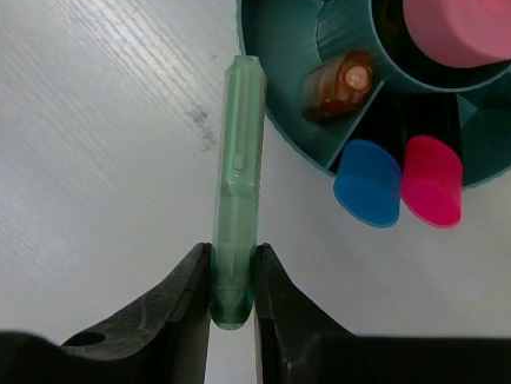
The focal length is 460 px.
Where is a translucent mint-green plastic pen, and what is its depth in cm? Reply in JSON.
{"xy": [236, 220], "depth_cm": 13.3}
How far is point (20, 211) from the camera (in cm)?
28.2
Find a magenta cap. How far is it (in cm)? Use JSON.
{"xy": [432, 173], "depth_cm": 17.2}
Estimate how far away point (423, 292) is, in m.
0.304
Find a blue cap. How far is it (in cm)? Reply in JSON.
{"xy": [370, 176], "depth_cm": 16.5}
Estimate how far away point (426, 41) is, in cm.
14.5
